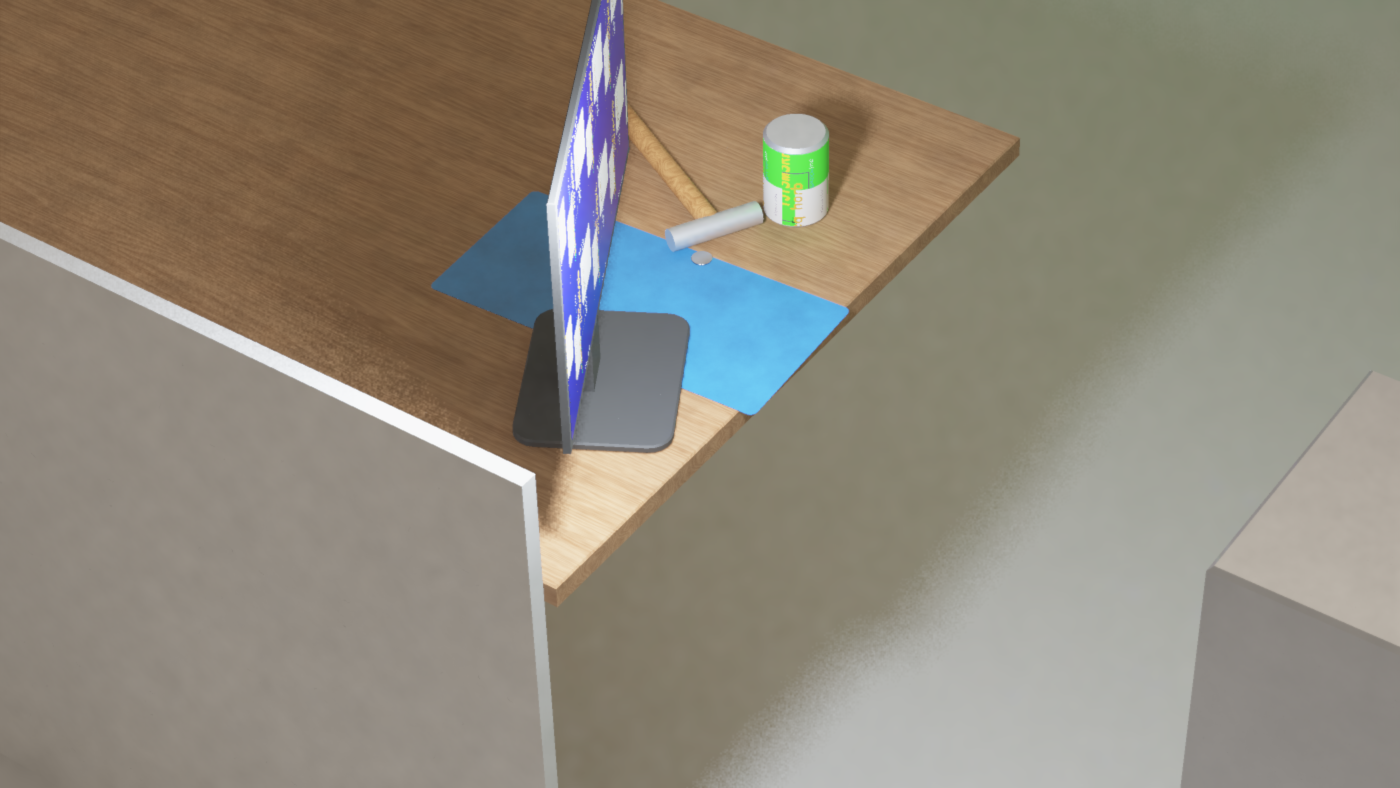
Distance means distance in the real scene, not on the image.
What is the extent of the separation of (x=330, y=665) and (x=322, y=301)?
40.7 centimetres

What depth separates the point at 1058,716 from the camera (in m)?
3.983

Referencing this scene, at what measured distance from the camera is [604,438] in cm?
327.9

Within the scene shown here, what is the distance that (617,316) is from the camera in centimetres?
342.9

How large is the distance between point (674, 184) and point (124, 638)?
816mm

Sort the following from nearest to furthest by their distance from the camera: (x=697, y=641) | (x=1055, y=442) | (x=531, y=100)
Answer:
(x=531, y=100), (x=697, y=641), (x=1055, y=442)

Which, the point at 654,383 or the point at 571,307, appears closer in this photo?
the point at 571,307

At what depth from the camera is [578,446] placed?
3.277 meters

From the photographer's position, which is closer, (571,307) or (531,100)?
(571,307)

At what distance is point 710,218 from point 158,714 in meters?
0.868

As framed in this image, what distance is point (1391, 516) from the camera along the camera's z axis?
7.467ft

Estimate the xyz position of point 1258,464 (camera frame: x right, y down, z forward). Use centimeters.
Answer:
(76.7, 9.7, 433.0)

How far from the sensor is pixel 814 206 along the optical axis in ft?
11.617

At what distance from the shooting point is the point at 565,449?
10.138 ft

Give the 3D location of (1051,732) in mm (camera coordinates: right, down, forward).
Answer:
(442, 426, 3963)

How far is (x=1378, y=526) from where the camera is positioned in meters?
2.268

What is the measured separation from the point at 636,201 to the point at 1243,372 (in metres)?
1.232

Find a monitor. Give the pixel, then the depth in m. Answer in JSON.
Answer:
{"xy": [581, 230], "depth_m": 3.085}

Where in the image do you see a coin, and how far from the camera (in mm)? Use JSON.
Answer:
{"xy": [701, 258], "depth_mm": 3515}
